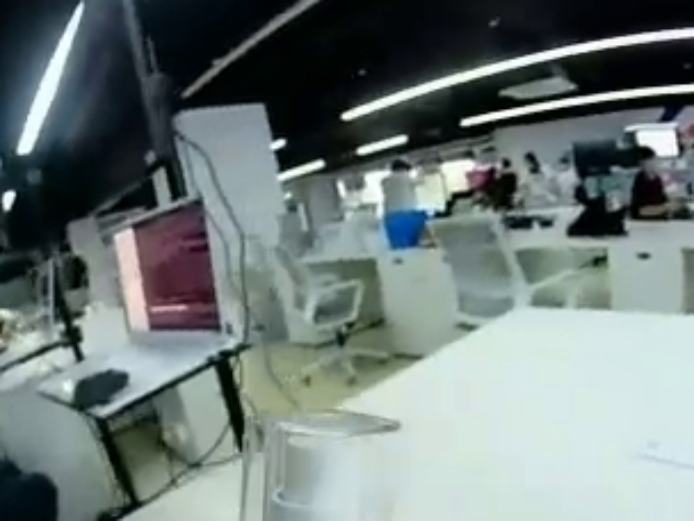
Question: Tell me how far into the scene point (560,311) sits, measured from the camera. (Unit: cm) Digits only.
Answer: 107.1

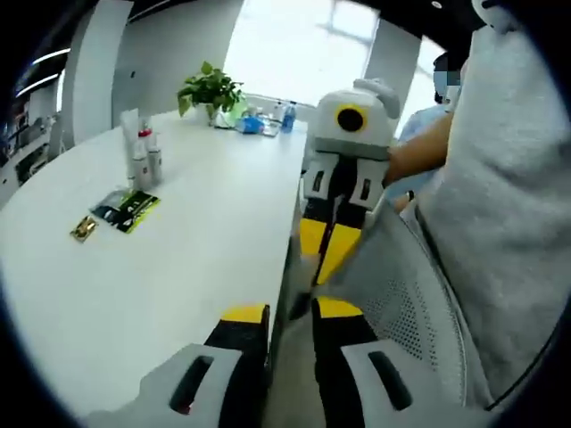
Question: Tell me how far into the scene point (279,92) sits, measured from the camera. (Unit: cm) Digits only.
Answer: 199.7

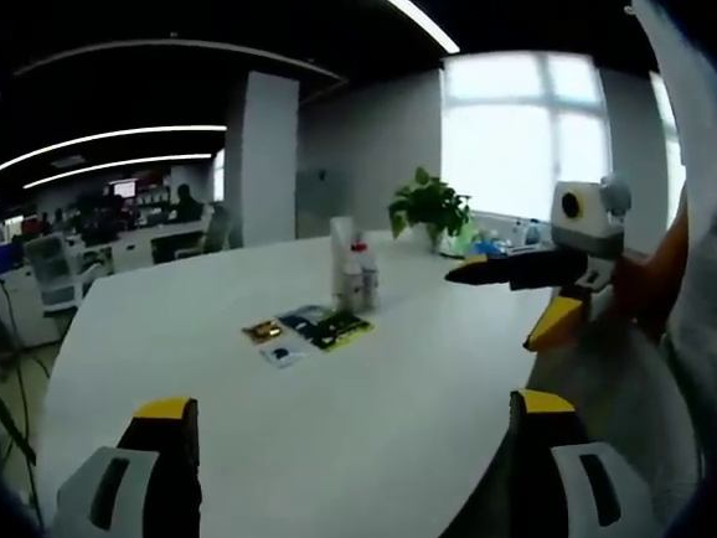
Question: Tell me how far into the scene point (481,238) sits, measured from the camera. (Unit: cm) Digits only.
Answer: 119.9

